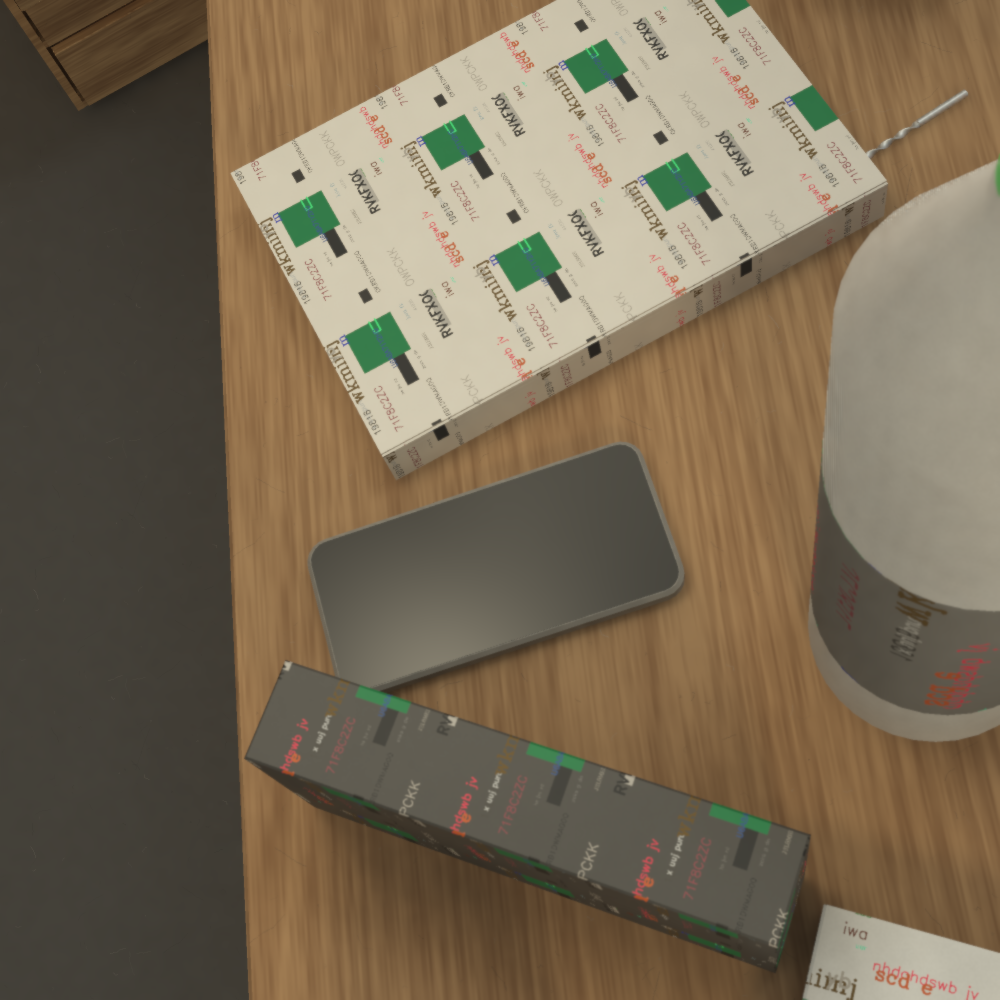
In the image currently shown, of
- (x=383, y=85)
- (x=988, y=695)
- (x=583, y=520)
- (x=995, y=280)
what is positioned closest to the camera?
(x=995, y=280)

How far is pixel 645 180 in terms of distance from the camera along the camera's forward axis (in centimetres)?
63.0

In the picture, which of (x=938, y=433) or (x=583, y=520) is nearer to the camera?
(x=938, y=433)

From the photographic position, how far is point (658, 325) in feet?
2.035

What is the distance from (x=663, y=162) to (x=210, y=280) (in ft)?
3.355

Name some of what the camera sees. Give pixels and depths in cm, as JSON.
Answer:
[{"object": "book", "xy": [552, 207], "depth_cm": 63.2}]

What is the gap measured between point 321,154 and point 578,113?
11.3 cm

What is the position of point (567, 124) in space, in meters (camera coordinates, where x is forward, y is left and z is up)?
(0.647, -0.029, 0.160)

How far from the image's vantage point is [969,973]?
0.492 m

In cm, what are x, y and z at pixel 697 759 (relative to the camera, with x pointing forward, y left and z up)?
(56.2, -7.3, -9.6)

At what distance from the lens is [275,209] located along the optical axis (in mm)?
654

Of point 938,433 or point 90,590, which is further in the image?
point 90,590

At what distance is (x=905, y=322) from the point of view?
0.333 m

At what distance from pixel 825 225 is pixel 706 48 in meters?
0.099

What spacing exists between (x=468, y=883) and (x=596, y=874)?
104 millimetres

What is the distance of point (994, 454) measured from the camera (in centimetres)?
33.2

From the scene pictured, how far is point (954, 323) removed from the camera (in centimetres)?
32.1

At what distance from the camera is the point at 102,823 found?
1.378 meters
